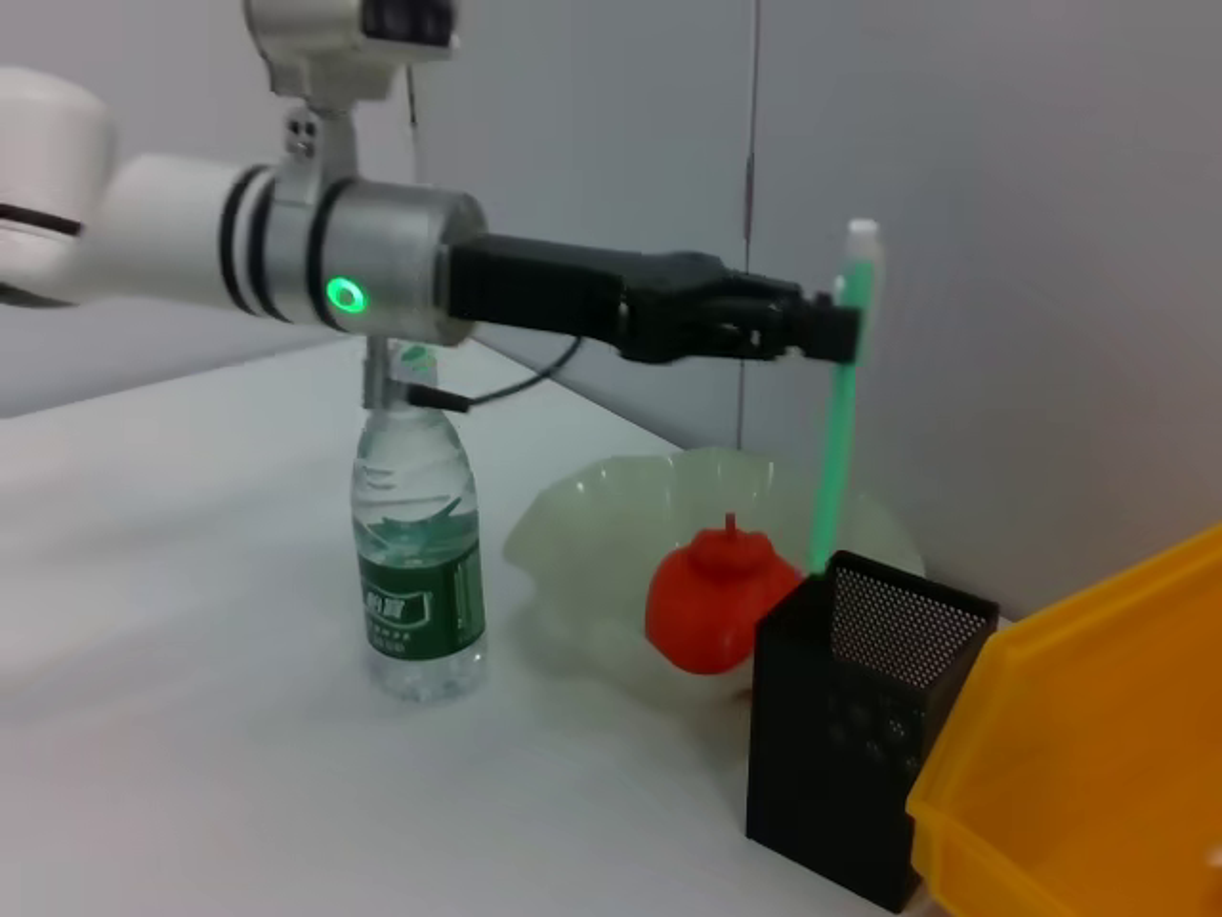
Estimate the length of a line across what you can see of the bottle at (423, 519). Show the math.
Actual size ≈ 5.7 cm
Endpoints: (355, 525), (476, 515)
Apparent size = √((476 − 355)² + (525 − 515)²) = 121 px
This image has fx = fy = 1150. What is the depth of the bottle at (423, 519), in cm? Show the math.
Depth = focal length × actual size ÷ apparent size = 1150 × 5.7 ÷ 121 = 54.2 cm
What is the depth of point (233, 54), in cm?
90.0
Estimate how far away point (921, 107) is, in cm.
60.4
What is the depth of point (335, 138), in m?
0.45
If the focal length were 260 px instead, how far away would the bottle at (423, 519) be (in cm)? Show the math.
Depth = focal length × actual size ÷ apparent size = 260 × 5.7 ÷ 121 = 12.2 cm
